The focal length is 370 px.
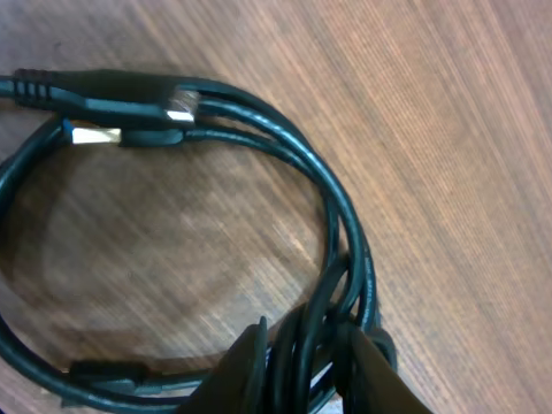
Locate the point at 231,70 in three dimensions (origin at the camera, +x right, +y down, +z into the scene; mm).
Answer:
(-16, -50, 138)

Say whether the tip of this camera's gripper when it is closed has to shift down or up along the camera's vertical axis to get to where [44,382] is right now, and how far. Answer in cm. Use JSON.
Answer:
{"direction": "down", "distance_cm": 1.8}

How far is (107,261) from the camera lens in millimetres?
128

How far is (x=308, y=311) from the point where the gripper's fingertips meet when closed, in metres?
0.01

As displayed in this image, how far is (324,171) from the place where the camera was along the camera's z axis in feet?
0.45

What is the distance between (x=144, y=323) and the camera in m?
0.13

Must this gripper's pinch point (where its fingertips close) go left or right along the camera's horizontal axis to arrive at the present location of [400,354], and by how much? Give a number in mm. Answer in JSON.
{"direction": "right", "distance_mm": 52}

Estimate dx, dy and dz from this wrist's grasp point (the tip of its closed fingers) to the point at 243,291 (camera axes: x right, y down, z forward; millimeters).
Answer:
(-20, -2, 50)

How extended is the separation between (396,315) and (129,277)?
116 millimetres

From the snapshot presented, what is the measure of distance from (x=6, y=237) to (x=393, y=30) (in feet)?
0.54

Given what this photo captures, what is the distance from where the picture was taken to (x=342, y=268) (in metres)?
0.14

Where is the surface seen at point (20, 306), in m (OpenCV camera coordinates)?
(-0.078, 0.031, 0.120)

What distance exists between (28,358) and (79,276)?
0.086 feet

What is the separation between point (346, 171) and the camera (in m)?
0.16

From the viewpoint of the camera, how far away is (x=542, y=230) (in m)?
0.20

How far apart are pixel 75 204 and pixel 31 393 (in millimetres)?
61

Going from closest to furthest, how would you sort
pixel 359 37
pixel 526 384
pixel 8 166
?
pixel 8 166, pixel 359 37, pixel 526 384

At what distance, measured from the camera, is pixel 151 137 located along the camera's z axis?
0.391 feet

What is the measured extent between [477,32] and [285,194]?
0.431 feet

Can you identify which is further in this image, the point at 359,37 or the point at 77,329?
the point at 359,37

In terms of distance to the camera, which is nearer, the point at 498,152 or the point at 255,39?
the point at 255,39

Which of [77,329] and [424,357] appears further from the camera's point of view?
[424,357]

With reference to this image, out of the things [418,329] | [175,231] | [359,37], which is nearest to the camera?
[175,231]

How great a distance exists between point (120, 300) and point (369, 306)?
0.299ft

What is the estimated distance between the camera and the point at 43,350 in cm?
12.3

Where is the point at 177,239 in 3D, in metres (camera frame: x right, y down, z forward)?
(-0.034, 0.012, 0.135)

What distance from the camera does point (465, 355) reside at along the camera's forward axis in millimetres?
189
